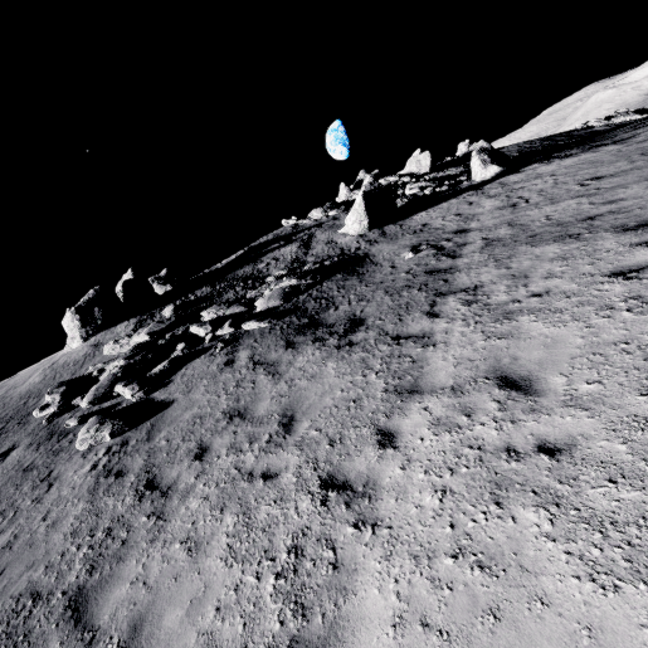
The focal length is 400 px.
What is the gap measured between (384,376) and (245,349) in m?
5.85

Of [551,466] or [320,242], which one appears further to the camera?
[320,242]

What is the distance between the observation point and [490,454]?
4.54m

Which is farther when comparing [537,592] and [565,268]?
[565,268]

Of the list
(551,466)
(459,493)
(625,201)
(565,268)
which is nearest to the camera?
(551,466)

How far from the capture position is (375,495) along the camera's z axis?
4.97 metres

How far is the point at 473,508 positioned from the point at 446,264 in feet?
30.4

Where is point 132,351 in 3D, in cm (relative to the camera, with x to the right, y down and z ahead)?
(-741, 109, 1571)

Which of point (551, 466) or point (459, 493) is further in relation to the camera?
point (459, 493)

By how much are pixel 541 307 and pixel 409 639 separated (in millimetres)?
5642

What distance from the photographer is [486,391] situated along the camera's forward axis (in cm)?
562

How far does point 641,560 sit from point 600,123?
45.4m

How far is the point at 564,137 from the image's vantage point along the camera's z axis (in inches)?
1367

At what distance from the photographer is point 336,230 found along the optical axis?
75.8 feet

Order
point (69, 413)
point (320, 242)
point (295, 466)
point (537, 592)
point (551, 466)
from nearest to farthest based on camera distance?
1. point (537, 592)
2. point (551, 466)
3. point (295, 466)
4. point (69, 413)
5. point (320, 242)

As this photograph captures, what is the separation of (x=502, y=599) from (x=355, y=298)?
1021 cm

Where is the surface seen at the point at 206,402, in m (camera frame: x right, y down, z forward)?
(-2.95, 1.98, 10.16)

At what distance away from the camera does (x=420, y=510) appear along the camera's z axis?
437 centimetres

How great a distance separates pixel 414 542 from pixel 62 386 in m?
14.5

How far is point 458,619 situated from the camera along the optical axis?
3157mm

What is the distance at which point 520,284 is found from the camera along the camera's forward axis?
27.1ft

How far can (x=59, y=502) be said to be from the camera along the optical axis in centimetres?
851

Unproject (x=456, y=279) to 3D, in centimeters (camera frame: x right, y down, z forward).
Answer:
(351, -116, 1067)
